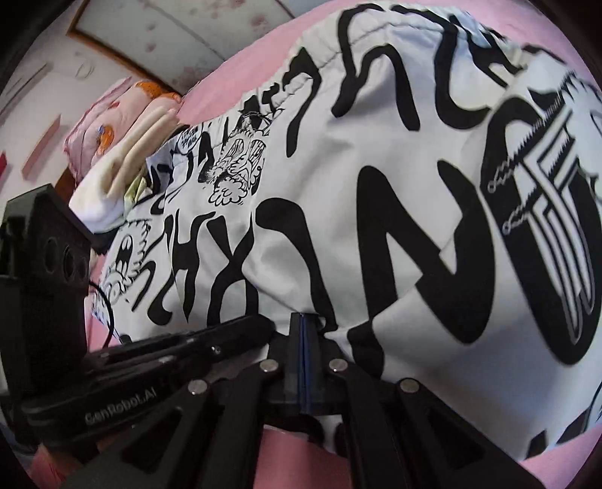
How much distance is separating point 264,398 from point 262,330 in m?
0.061

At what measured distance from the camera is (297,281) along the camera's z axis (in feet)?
0.399

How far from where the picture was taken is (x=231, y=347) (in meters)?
0.111

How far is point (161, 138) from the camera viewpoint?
370mm

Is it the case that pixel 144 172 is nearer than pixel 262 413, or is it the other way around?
pixel 262 413

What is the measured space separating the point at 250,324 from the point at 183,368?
0.047 metres

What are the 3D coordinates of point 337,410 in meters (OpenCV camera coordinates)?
(0.012, 0.052, 0.068)

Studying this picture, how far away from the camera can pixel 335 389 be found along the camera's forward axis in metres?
0.072

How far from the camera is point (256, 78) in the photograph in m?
0.415

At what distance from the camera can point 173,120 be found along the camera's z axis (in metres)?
0.389

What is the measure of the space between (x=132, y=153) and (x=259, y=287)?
0.403 m

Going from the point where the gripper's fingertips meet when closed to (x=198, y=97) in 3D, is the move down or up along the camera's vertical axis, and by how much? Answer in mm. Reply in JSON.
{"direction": "up", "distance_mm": 778}

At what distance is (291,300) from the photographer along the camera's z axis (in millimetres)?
124

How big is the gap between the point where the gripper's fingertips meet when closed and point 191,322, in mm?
101

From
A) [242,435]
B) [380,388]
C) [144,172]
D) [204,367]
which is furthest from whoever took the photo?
[144,172]

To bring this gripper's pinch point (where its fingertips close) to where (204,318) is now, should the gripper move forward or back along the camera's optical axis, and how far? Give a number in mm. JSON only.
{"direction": "forward", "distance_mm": 33}

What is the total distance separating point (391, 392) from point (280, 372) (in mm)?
41

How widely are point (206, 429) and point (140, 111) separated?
143.6cm

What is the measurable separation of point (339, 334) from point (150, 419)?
8.8 cm

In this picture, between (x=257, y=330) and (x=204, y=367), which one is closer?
(x=204, y=367)

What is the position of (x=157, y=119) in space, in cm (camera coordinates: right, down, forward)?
(-30.7, -29.8, 35.2)

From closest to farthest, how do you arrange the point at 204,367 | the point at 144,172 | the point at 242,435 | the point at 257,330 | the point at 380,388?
the point at 242,435
the point at 380,388
the point at 204,367
the point at 257,330
the point at 144,172

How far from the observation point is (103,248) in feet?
1.256

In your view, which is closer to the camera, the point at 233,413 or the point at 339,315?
the point at 233,413

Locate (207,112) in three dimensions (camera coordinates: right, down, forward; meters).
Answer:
(-0.264, -0.413, 0.513)

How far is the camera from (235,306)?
149 millimetres

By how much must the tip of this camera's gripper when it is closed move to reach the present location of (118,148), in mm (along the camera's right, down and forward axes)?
(-356, -251, 172)
